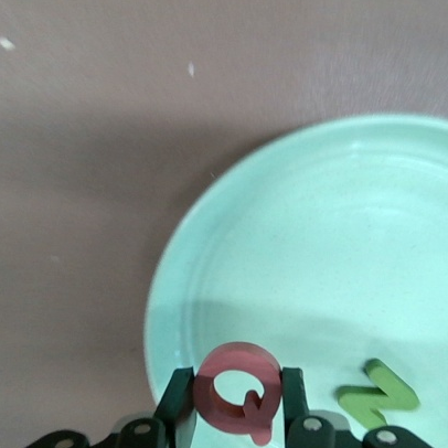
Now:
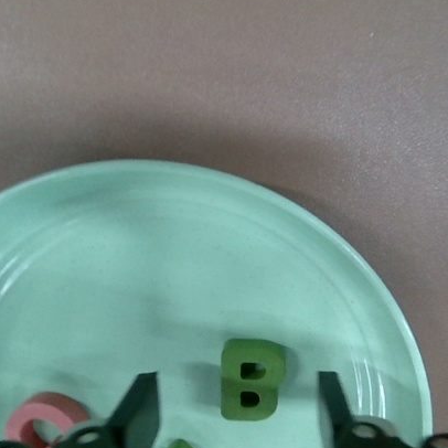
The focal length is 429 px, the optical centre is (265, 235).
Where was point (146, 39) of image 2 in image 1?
[346, 14]
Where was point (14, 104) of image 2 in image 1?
[231, 80]
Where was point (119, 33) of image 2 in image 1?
[323, 11]
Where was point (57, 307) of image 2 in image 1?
[272, 253]
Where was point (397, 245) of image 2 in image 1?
out of view
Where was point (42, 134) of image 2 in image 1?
[255, 104]
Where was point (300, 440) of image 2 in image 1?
out of view
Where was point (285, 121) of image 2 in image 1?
out of view
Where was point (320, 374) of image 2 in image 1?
on the gripper
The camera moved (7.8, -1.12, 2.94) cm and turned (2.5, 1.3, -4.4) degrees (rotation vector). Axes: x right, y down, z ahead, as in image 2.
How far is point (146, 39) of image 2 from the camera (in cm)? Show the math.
In image 1: (346, 14)
Lens distortion: small
With the camera's turn undone = (346, 14) rotated by (-2.5, -1.3, 4.4) degrees = (350, 44)
Shift in x = 350 − 146 = 204 px
Pixels from centre = 350 − 265 = 85 px
Depth = (focal length × move right − pixels from centre × move ahead) / shift = (429 × 7.8 − 85 × 2.94) / 204 = (3346.2 − 249.9) / 204 = 3096.3 / 204 = 15.2 cm
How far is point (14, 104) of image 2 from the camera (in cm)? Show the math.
In image 1: (231, 80)
Lens distortion: small
With the camera's turn undone = (231, 80) rotated by (-2.5, -1.3, 4.4) degrees = (233, 98)
Shift in x = 233 − 14 = 219 px
Pixels from centre = 233 − 265 = -32 px
Depth = (focal length × move right − pixels from centre × move ahead) / shift = (429 × 7.8 − (-32) × 2.94) / 219 = (3346.2 − (-94.08)) / 219 = 3440.28 / 219 = 15.7 cm
